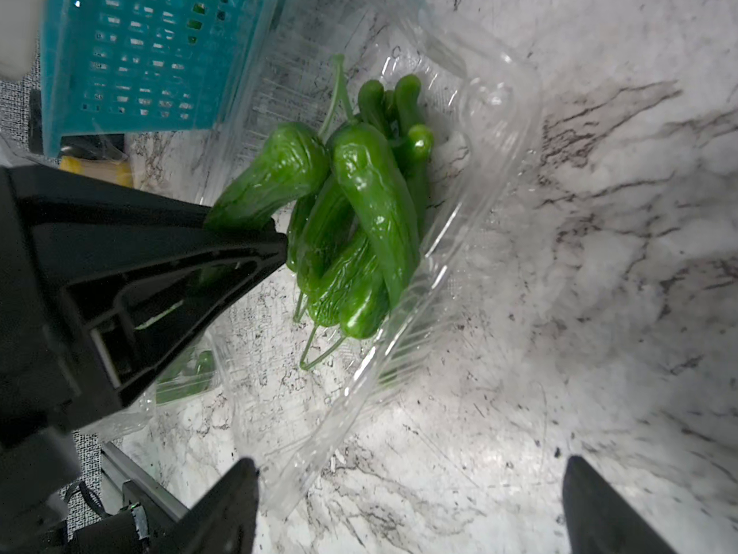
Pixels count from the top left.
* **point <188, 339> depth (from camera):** 5.6 in
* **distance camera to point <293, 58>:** 9.8 in
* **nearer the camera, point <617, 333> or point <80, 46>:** Point <617, 333>
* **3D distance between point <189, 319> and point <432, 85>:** 5.1 in
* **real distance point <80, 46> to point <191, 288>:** 6.7 in
